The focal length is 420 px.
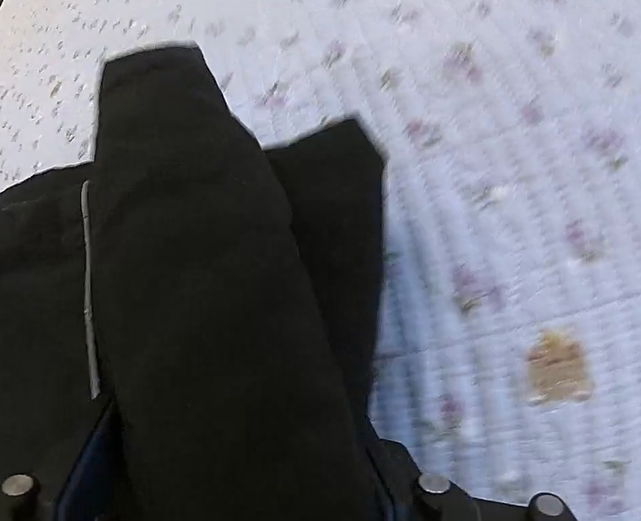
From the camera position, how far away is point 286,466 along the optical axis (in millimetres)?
76

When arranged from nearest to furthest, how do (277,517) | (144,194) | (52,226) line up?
(277,517), (144,194), (52,226)

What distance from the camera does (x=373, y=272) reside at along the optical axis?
125 millimetres

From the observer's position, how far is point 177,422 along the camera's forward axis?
0.258ft

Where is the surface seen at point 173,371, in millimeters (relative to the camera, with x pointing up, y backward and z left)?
(-24, -82, 31)

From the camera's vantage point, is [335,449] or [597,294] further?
[597,294]

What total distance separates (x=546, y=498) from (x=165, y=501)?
0.082m

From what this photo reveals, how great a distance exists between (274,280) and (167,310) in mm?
25

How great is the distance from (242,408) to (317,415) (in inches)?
0.61

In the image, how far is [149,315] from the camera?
0.289 ft

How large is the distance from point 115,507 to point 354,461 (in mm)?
59

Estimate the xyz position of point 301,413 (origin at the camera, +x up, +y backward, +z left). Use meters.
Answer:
(-0.031, -0.081, 0.003)

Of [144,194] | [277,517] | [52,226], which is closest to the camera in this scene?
[277,517]

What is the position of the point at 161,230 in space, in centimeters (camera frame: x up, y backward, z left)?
(0.8, -9.6, 3.8)

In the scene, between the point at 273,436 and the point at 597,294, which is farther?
the point at 597,294

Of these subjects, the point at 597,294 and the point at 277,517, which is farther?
the point at 597,294

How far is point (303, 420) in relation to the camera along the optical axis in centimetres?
8.1

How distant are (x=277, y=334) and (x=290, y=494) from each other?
0.111 feet

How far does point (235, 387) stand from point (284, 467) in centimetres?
2.0

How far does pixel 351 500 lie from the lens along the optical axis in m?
0.073

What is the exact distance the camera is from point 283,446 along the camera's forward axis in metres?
0.078

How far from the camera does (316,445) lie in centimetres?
7.8

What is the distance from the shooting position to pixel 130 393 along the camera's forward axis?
82 mm
